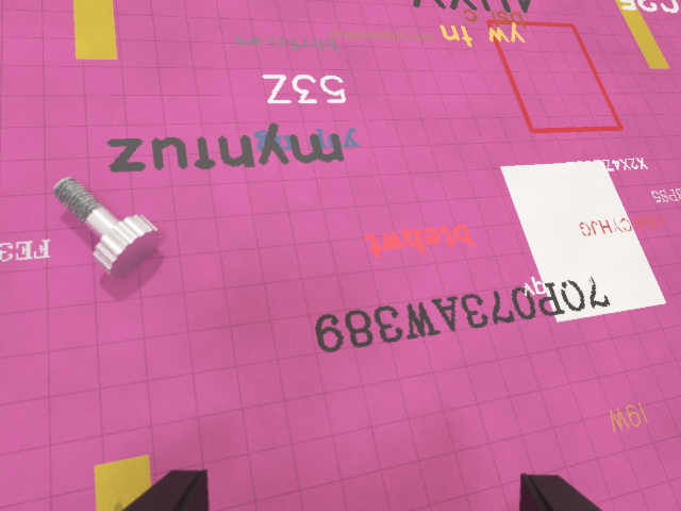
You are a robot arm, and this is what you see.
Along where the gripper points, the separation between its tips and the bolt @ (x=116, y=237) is 60 mm.
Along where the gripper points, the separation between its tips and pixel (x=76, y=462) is 41 mm.
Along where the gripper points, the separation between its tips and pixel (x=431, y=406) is 85 mm.
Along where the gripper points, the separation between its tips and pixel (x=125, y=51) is 130 mm.
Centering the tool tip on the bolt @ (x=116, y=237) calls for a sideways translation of 86 mm left.
